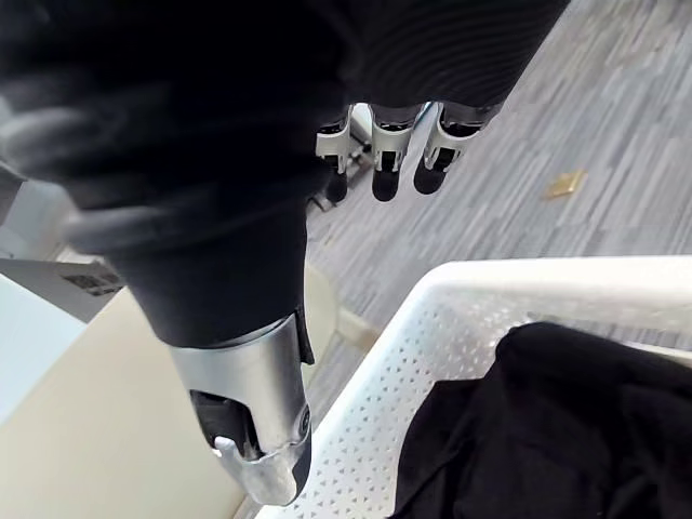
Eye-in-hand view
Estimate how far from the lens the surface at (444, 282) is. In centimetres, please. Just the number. 23.5
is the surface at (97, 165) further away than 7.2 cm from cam No.
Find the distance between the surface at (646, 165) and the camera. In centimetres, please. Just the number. 80.7
